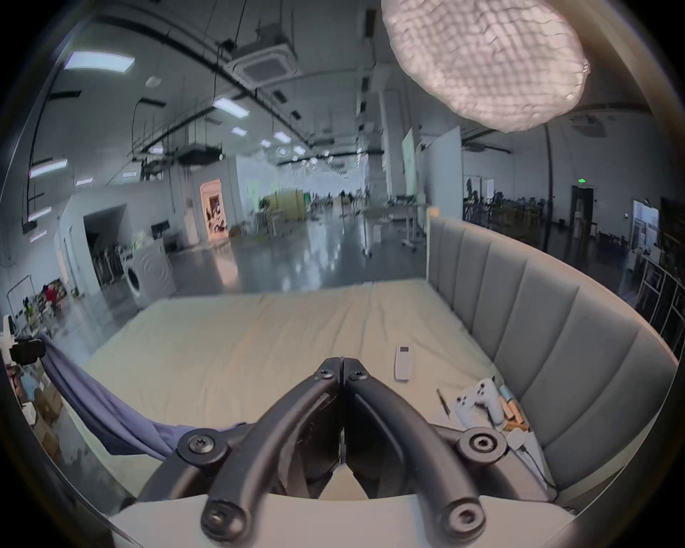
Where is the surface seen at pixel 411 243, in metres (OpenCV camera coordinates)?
(1.275, -0.577, 3.595)

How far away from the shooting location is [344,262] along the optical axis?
120.67 inches

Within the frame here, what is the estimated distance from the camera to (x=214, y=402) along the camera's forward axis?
0.459 m

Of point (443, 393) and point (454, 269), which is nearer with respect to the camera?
point (443, 393)

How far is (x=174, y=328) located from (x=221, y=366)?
541mm

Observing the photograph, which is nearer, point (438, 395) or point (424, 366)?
point (438, 395)

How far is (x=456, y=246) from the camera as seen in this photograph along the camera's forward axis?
24.23 inches

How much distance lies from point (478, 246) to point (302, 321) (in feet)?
2.397

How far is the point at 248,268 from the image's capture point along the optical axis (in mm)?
3268

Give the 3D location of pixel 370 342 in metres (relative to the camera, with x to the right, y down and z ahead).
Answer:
(0.099, 0.242, 0.687)

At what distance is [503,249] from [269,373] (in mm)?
775

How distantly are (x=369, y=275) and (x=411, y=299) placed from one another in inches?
63.11

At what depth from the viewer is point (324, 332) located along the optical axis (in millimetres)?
772

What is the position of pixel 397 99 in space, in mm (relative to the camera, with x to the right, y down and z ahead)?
(1618, -5189, 4407)

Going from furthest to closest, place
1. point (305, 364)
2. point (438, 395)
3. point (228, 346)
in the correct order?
point (228, 346) → point (305, 364) → point (438, 395)

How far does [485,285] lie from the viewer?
478 millimetres

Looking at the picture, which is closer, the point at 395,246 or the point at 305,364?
the point at 305,364

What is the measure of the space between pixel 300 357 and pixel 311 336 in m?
0.114

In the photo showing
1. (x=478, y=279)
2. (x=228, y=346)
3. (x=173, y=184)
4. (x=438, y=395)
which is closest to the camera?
(x=438, y=395)

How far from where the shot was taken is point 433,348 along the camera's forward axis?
602mm

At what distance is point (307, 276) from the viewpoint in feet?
8.856

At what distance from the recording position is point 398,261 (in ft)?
9.363

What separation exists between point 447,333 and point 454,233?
1.164ft
